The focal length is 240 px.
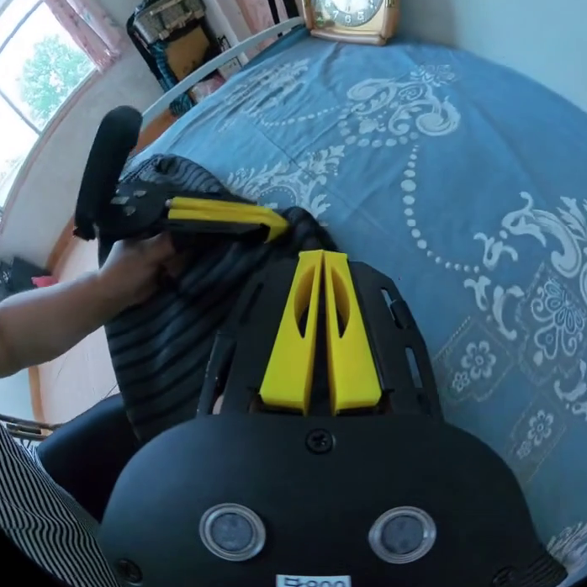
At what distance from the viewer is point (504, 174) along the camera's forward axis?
22.8 cm

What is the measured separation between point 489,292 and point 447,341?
0.078 meters

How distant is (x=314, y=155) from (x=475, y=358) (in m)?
0.393

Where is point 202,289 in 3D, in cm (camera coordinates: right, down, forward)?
(-13.4, -0.3, 33.6)

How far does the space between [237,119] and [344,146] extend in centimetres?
34.5

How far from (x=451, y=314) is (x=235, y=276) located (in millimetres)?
273

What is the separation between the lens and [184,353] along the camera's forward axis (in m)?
0.324

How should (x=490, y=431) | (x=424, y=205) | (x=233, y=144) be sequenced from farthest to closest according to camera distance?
1. (x=233, y=144)
2. (x=424, y=205)
3. (x=490, y=431)

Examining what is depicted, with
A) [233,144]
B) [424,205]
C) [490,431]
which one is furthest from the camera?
[233,144]

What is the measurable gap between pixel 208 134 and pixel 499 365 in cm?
76.7

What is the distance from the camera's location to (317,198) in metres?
0.339

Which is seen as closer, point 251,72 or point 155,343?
point 155,343

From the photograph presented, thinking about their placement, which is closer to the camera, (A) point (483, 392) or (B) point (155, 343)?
(A) point (483, 392)

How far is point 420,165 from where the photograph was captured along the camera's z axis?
0.288m

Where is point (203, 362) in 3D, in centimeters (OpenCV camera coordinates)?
(-12.4, 9.6, 31.1)

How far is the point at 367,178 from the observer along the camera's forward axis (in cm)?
31.7

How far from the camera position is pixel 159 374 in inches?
12.95

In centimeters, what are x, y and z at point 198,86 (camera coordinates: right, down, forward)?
(-94.2, -180.7, 152.7)

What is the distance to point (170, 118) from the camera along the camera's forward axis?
2.147 meters

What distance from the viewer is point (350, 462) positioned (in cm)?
4.6

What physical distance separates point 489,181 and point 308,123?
14.17 inches

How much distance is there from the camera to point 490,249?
22.4cm

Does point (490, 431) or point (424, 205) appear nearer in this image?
point (490, 431)
